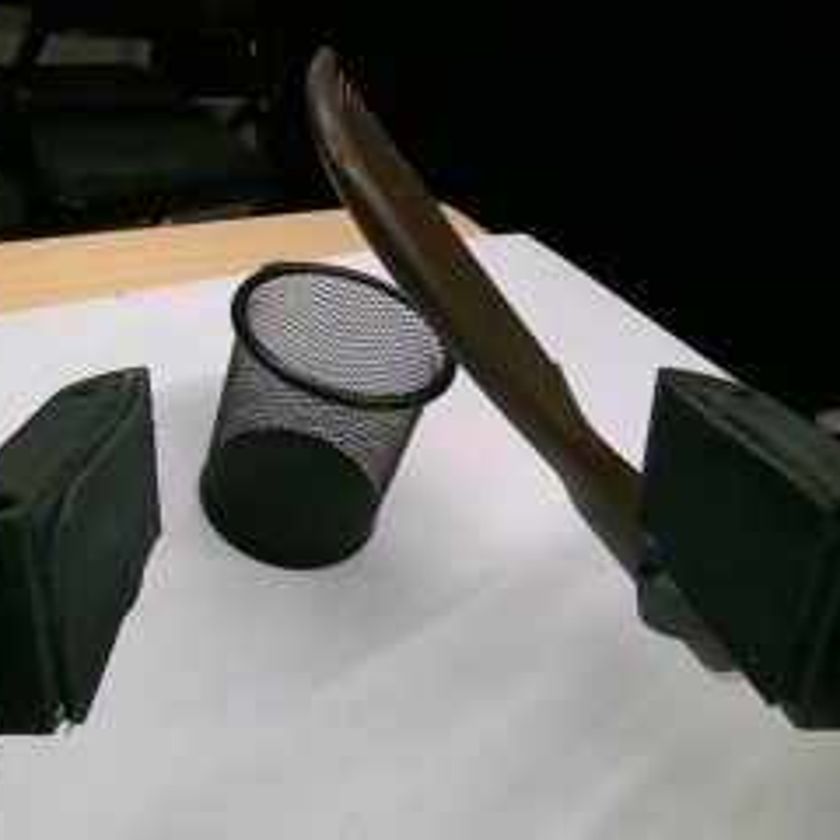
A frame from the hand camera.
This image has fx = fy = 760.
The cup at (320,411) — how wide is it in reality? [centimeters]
About 7.3 centimeters.
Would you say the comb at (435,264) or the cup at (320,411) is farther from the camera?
It would be the cup.
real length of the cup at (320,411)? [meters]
It measures roughly 0.129 meters.
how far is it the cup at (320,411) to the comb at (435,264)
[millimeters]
roughly 133 millimeters
